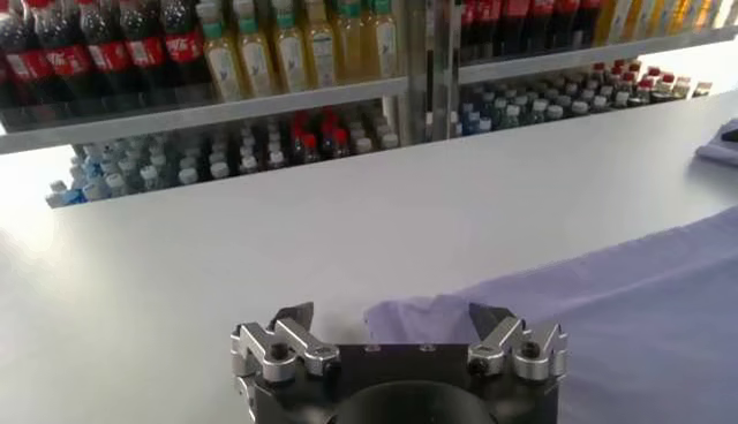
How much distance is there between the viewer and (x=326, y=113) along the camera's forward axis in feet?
3.47

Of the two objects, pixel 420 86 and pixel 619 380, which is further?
pixel 420 86

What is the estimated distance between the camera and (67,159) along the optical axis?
1044 mm

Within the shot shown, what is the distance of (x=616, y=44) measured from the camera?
0.98 m

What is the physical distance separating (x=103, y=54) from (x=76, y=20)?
0.07 m

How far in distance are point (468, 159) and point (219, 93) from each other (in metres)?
0.66

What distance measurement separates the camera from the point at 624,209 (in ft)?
0.98

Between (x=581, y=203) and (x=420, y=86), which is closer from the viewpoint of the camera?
(x=581, y=203)

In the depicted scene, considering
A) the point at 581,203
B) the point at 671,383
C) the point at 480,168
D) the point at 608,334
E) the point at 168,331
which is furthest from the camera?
the point at 480,168

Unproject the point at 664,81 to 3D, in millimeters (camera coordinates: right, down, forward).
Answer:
(854, -395, 1088)

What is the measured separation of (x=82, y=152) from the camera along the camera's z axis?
3.485ft

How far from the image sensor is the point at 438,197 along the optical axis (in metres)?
0.33

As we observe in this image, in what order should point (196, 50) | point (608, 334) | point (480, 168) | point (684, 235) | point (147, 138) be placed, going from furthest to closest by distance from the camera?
point (147, 138), point (196, 50), point (480, 168), point (684, 235), point (608, 334)

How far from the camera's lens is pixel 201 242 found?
29.9 cm

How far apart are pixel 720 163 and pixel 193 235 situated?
0.47m

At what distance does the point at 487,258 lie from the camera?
264mm

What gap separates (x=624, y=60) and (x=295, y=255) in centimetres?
138.9

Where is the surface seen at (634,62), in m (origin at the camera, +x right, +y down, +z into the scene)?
(0.847, -0.494, 1.200)

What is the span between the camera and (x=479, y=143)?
1.339 feet

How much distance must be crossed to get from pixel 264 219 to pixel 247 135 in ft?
2.61

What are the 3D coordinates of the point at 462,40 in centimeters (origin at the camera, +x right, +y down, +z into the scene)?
(22.5, -42.4, 90.6)

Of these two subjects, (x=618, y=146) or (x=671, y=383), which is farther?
(x=618, y=146)

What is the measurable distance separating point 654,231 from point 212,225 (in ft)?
1.12
